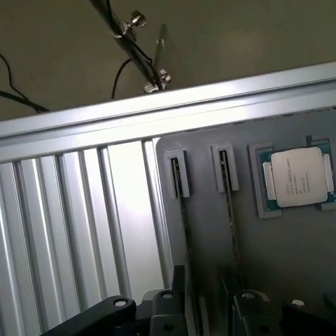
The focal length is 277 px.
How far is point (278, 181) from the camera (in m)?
0.206
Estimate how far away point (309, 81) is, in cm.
22.4
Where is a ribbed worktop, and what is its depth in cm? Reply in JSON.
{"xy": [41, 232], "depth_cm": 24.8}
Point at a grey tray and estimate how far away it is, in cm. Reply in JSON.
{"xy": [292, 266], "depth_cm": 21.9}
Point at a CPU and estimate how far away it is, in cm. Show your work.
Pixel: (297, 178)
Edge pixels: (264, 181), (332, 172)
Apparent size = sqrt((332 - 264)^2 + (181 - 172)^2) = 69 px
Real size ≈ 5.1 cm
Distance from the camera = focal length * real size / apparent size = 277 * 5.1 / 69 = 20.5 cm
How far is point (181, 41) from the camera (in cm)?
108.7
